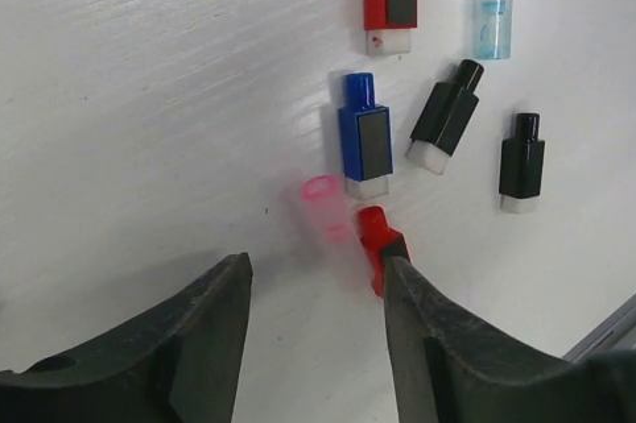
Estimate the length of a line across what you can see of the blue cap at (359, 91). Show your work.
Real span ≈ 1.1 cm
Edge pixels: (358, 73), (361, 109)
Span in pixels = sqrt((361 - 358)^2 + (109 - 73)^2) = 36 px
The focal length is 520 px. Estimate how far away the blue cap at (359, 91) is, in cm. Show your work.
Distance from the camera = focal length * real span / span in pixels = 520 * 1.1 / 36 = 15.9 cm
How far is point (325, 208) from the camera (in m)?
0.173
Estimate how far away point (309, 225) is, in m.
0.172
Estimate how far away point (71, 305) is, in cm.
14.1
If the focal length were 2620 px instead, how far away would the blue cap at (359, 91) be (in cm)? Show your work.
Distance from the camera = focal length * real span / span in pixels = 2620 * 1.1 / 36 = 80.1 cm
